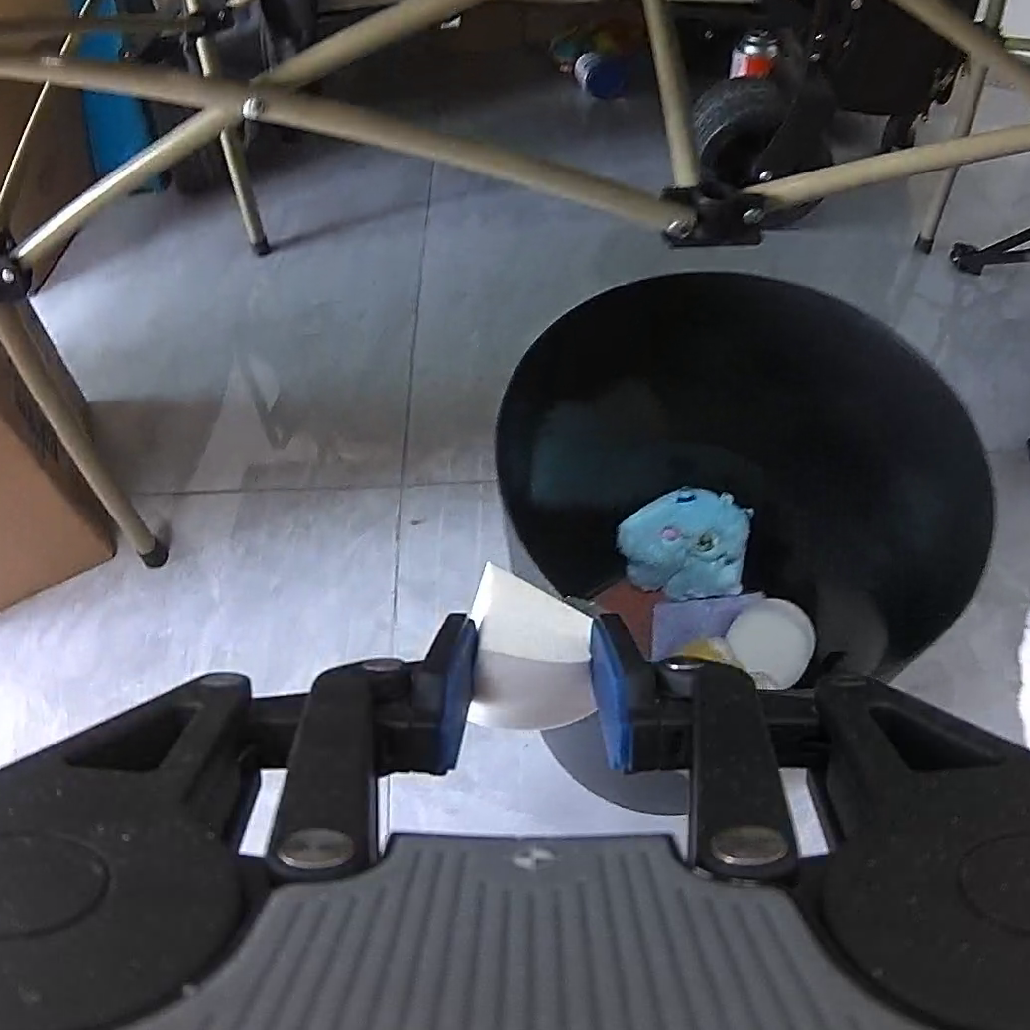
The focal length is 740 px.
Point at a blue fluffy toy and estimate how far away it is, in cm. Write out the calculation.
Location: (686, 541)
Opposite edges: (618, 534), (744, 552)
Span in pixels = √((744 - 618)² + (552 - 534)²) = 127 px
Real span ≈ 8.5 cm
Distance from the camera = focal length · real span / span in pixels = 740 · 8.5 / 127 = 49.5 cm
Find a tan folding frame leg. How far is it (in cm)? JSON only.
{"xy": [53, 407], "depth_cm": 41.4}
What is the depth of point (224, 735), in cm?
7.8
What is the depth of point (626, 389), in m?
0.410
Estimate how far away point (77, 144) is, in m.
0.837
